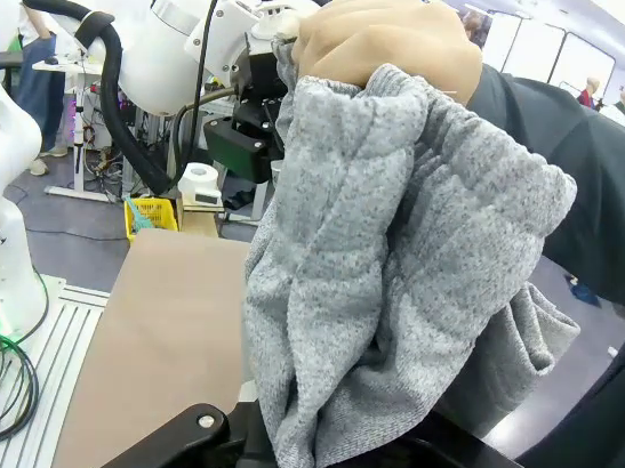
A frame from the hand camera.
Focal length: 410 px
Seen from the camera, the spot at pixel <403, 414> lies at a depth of 83mm.
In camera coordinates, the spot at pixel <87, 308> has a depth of 754mm.
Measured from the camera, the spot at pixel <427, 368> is 83mm away.
